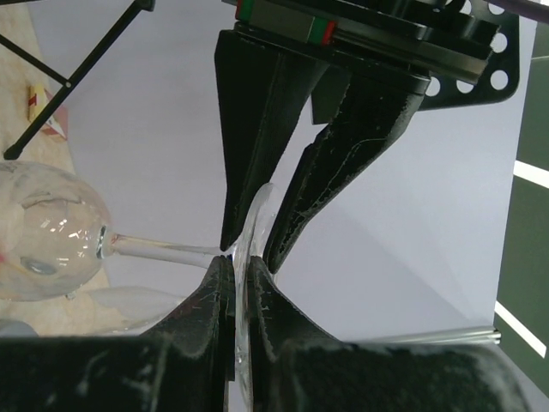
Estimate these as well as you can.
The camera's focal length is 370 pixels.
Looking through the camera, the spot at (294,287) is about 871mm away.
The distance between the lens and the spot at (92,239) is 162mm.
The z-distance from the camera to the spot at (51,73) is 474mm.
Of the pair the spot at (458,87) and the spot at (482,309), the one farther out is the spot at (482,309).
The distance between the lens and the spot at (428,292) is 914mm.
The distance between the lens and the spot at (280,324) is 78mm.
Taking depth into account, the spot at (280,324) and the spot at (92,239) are 119mm apart.
